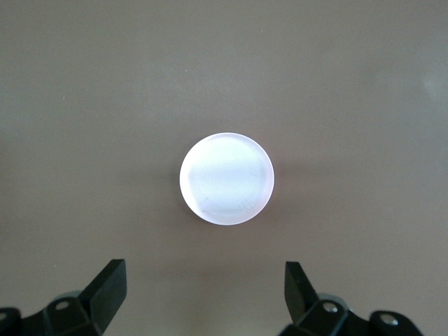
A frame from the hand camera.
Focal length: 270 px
Prompt: Planning a pinch grasp on the plate: how wide is it?
1. 18.5 cm
2. 10.5 cm
Response: 1

Prompt: Find the distance between the plate and the camera.
1. 16.9 cm
2. 30.3 cm
3. 54.3 cm
Response: 3

